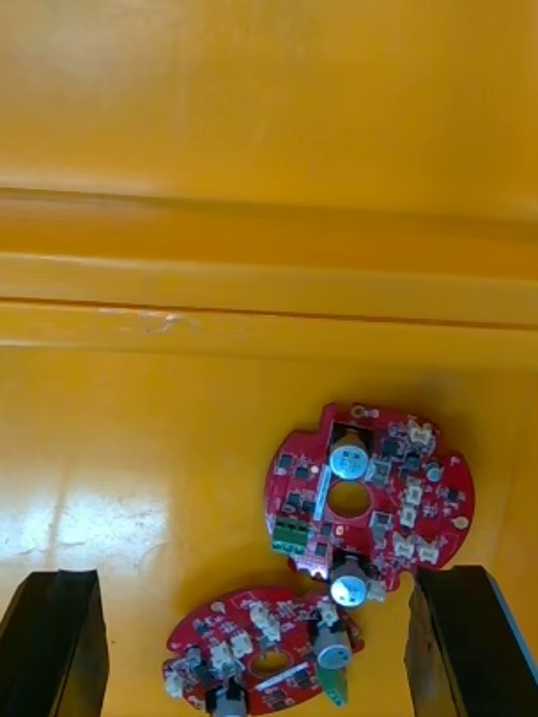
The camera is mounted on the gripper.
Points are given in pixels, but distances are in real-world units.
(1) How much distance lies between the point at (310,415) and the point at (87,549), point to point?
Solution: 120 millimetres
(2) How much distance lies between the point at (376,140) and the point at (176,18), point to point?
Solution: 87 millimetres
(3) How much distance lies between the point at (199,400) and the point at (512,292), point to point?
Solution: 139 millimetres
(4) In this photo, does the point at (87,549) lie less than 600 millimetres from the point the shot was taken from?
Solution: yes
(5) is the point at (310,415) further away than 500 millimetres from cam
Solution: no
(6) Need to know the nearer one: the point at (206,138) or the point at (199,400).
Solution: the point at (206,138)
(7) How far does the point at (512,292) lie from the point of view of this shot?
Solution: 219 millimetres
